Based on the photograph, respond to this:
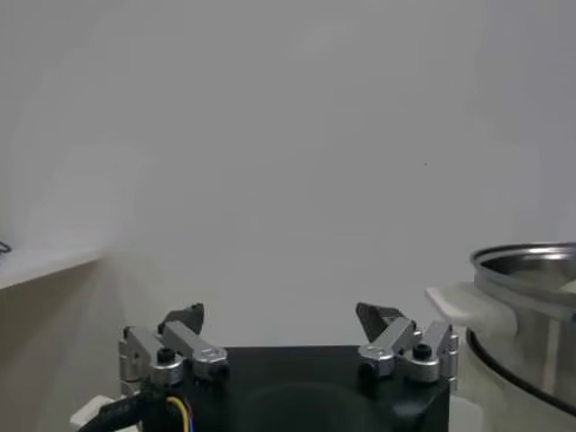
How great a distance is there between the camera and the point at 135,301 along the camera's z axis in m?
0.647

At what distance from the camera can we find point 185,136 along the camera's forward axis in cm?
62.6

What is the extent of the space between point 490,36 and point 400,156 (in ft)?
0.695

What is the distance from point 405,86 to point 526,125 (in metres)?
0.182

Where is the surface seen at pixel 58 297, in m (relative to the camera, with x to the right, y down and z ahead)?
(-0.411, 0.145, 0.656)

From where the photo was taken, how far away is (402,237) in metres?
0.611

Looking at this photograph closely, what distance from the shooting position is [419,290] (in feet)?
2.013

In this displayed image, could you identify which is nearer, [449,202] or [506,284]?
[506,284]

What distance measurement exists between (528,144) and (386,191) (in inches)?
8.34

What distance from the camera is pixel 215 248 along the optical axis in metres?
0.632

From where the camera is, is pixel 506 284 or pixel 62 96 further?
pixel 62 96

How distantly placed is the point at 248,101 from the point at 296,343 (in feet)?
1.303

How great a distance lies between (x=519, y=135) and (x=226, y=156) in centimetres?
43.8

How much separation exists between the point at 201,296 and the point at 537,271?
0.466 meters

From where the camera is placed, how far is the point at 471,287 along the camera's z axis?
325 millimetres

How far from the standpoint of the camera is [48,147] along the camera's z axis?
2.112ft

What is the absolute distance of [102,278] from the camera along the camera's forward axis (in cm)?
64.8

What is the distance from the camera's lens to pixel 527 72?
0.588m

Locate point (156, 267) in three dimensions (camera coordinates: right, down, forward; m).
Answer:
(-0.224, 0.087, 0.641)

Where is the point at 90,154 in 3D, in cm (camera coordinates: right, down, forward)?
(-33.8, -10.6, 63.9)
